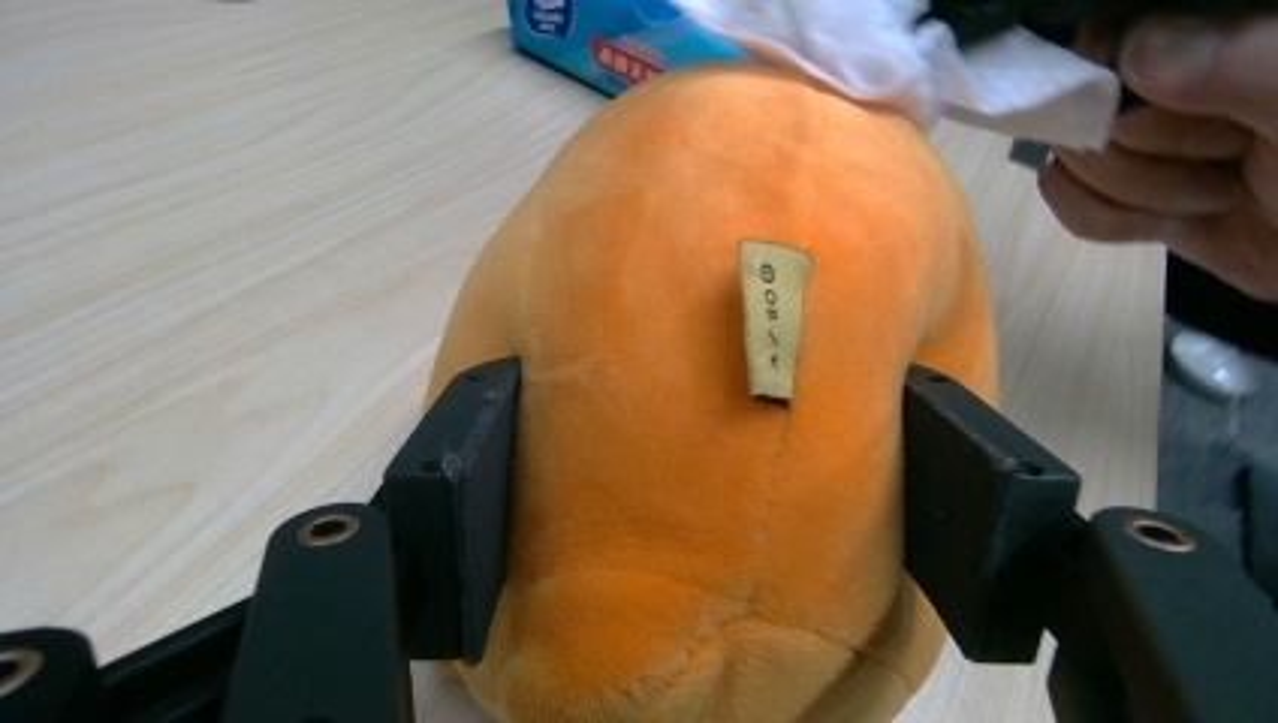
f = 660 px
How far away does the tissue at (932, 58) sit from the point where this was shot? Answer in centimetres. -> 12.2 cm
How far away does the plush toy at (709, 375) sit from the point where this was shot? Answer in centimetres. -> 7.8 cm
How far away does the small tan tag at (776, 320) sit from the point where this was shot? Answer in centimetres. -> 7.8 cm
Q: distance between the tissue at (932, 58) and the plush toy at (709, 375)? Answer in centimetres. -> 8.6 cm
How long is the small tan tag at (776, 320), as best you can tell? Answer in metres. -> 0.020 m
